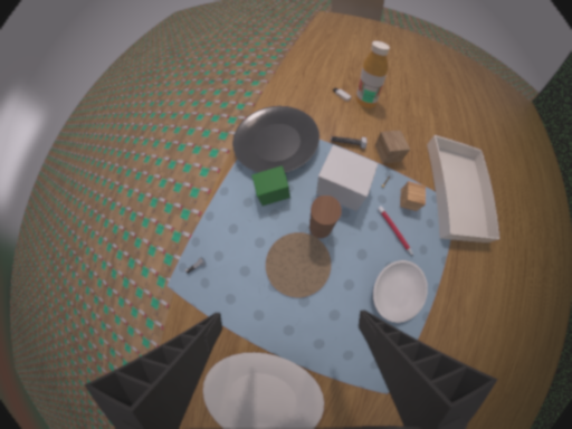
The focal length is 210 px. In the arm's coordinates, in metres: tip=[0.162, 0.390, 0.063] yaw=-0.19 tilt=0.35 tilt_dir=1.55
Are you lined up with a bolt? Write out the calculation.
Bolt: at (196, 265)
Where the gripper would land: (297, 300)
Gap right in the image ≈ -0.153 m
Gap up in the image ≈ 0.049 m
Image right, in the arm's axes = (cos(yaw), sin(yaw)) = (cos(-0.19), sin(-0.19)) = (0.982, -0.189)
Image up, in the arm's axes = (-sin(yaw), cos(yaw)) = (0.189, 0.982)
Move = gap right · image right + gap up · image up = -0.153 · (0.982, -0.189) + 0.049 · (0.189, 0.982) = (-0.141, 0.077) m
Target = tip + move = (0.162, 0.390) + (-0.141, 0.077) = (0.021, 0.467) m
Distance to move = √((-0.141)² + 0.077²) = 0.161 m
Lined up (within 0.02 m)? 0.161 ≥ 0.02, so no
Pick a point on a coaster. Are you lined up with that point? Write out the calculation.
Coaster: at (298, 265)
Where the gripper would land: (297, 300)
Gap right in the image ≈ 0.003 m
Gap up in the image ≈ 0.050 m
Image right, in the arm's axes = (cos(yaw), sin(yaw)) = (cos(-0.19), sin(-0.19)) = (0.982, -0.189)
Image up, in the arm's axes = (-sin(yaw), cos(yaw)) = (0.189, 0.982)
Move = gap right · image right + gap up · image up = 0.003 · (0.982, -0.189) + 0.050 · (0.189, 0.982) = (0.012, 0.049) m
Target = tip + move = (0.162, 0.390) + (0.012, 0.049) = (0.174, 0.439) m
Distance to move = √(0.012² + 0.049²) = 0.050 m
Lined up (within 0.02 m)? 0.050 ≥ 0.02, so no
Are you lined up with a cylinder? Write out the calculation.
Cylinder: at (324, 216)
Where the gripper would land: (297, 300)
Gap right in the image ≈ 0.035 m
Gap up in the image ≈ 0.099 m
Image right, in the arm's axes = (cos(yaw), sin(yaw)) = (cos(-0.19), sin(-0.19)) = (0.982, -0.189)
Image up, in the arm's axes = (-sin(yaw), cos(yaw)) = (0.189, 0.982)
Move = gap right · image right + gap up · image up = 0.035 · (0.982, -0.189) + 0.099 · (0.189, 0.982) = (0.053, 0.091) m
Target = tip + move = (0.162, 0.390) + (0.053, 0.091) = (0.215, 0.481) m
Distance to move = √(0.053² + 0.091²) = 0.105 m
Lined up (within 0.02 m)? 0.105 ≥ 0.02, so no
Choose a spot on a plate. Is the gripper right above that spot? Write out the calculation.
Plate: at (261, 393)
Where the gripper would land: (297, 300)
Gap right in the image ≈ -0.054 m
Gap up in the image ≈ -0.153 m
Image right, in the arm's axes = (cos(yaw), sin(yaw)) = (cos(-0.19), sin(-0.19)) = (0.982, -0.189)
Image up, in the arm's axes = (-sin(yaw), cos(yaw)) = (0.189, 0.982)
Move = gap right · image right + gap up · image up = -0.054 · (0.982, -0.189) + (-0.153) · (0.189, 0.982) = (-0.082, -0.140) m
Target = tip + move = (0.162, 0.390) + (-0.082, -0.140) = (0.080, 0.250) m
Distance to move = √((-0.082)² + (-0.140)²) = 0.162 m
Lined up (within 0.02 m)? 0.162 ≥ 0.02, so no
